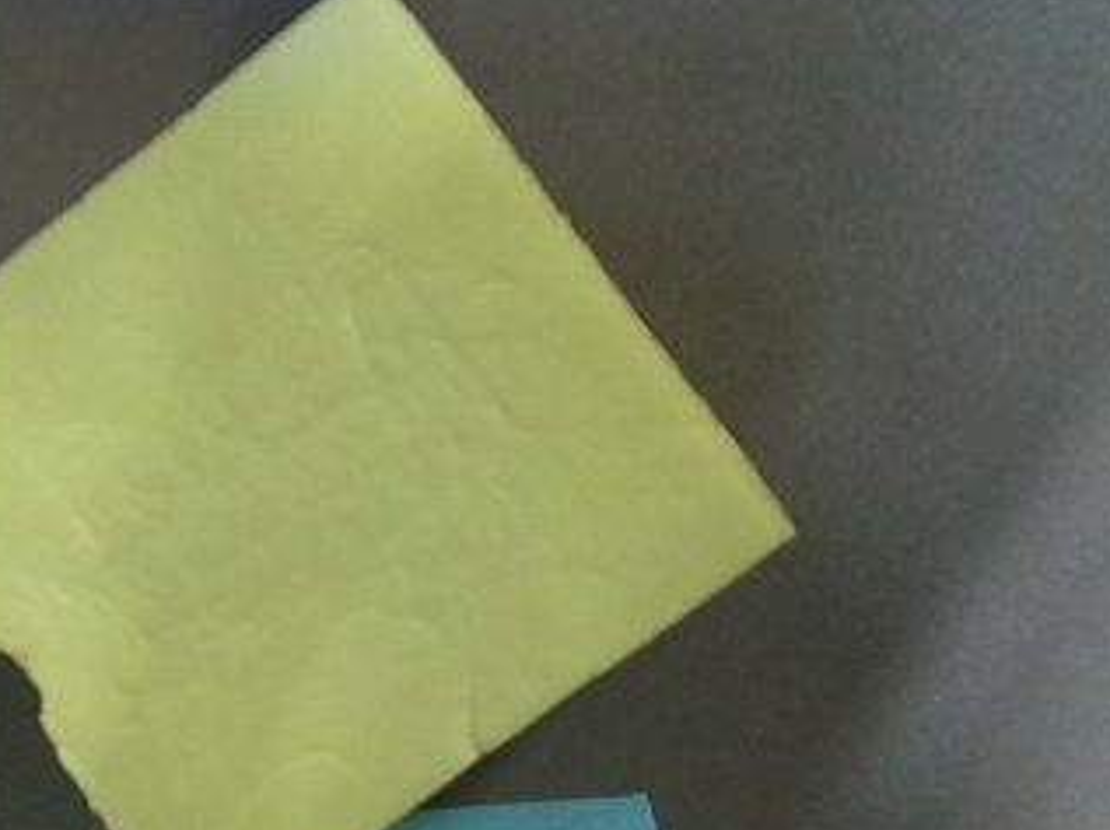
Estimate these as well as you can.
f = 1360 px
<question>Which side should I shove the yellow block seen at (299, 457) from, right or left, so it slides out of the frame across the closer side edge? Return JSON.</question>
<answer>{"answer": "right"}</answer>
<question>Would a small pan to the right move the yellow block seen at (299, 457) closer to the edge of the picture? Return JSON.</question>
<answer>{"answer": "yes"}</answer>
